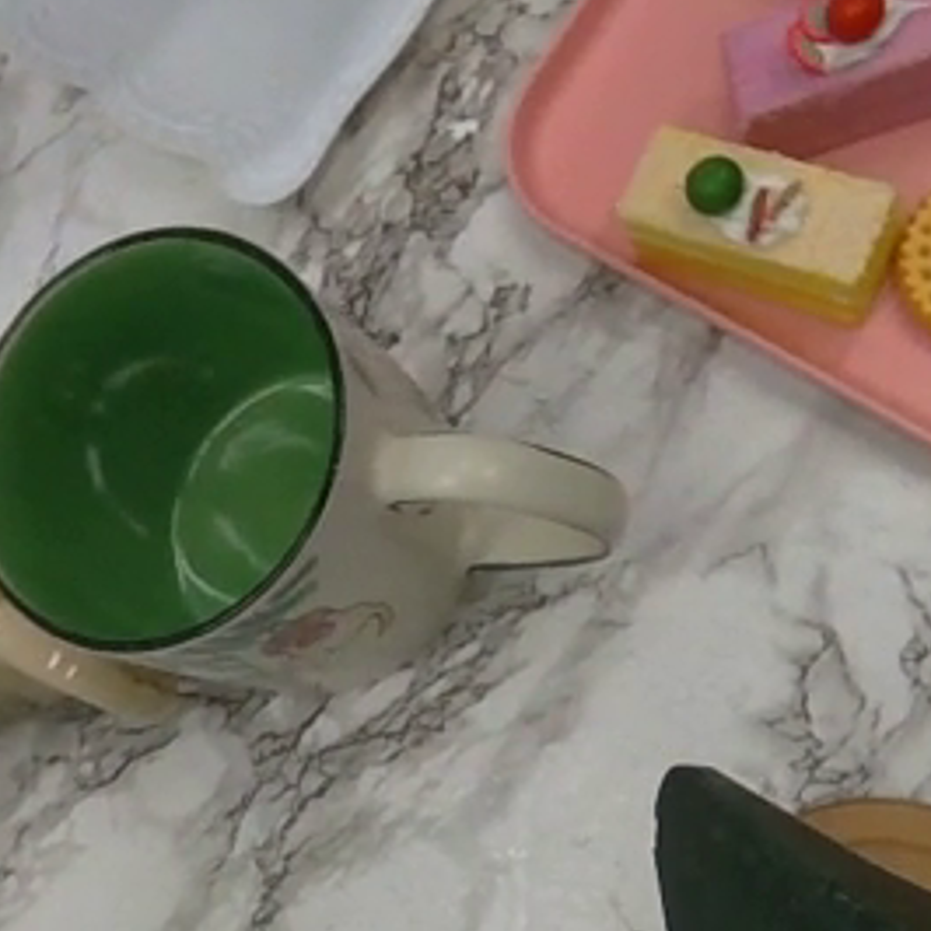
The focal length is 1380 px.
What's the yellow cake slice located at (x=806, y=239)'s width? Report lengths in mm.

around 34mm

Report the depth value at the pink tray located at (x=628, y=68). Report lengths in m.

around 0.397m

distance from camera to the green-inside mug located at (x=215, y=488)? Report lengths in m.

around 0.423m

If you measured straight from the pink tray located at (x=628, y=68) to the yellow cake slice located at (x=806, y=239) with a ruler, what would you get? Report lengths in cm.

around 9.3cm

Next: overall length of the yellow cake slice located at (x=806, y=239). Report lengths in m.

around 0.066m

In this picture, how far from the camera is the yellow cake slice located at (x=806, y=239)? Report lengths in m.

around 0.339m

